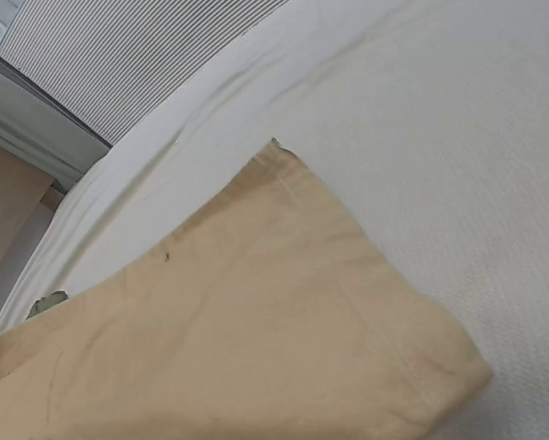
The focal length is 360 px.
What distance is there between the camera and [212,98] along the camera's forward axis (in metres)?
0.60

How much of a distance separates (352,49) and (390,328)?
0.33 metres

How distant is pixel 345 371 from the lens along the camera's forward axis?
0.11 meters

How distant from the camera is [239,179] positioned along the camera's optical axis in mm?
290

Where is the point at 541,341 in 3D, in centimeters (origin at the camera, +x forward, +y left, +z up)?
(10.0, -8.9, -3.3)

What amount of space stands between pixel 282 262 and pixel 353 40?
299 millimetres

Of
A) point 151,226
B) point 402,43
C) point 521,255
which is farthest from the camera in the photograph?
point 151,226

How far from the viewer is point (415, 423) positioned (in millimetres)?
86

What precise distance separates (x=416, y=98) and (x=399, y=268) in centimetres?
13.6

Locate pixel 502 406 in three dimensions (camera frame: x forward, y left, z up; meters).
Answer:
(0.093, -0.074, -0.052)

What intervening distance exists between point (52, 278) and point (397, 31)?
628 mm

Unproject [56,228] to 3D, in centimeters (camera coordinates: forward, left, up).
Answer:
(98.0, 65.5, 0.6)

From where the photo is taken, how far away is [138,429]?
0.412 ft

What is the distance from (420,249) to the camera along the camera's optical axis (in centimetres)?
15.6

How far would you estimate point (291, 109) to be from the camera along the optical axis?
351mm

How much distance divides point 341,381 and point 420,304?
0.133 ft

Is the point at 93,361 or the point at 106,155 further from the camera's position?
the point at 106,155

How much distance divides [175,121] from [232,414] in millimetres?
655

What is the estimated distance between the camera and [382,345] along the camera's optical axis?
4.34 inches

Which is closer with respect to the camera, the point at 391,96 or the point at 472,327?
the point at 472,327

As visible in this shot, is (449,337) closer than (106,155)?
Yes

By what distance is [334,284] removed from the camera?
0.15 m

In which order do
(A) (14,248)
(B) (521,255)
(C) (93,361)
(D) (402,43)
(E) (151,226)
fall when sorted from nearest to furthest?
(B) (521,255) → (C) (93,361) → (D) (402,43) → (E) (151,226) → (A) (14,248)
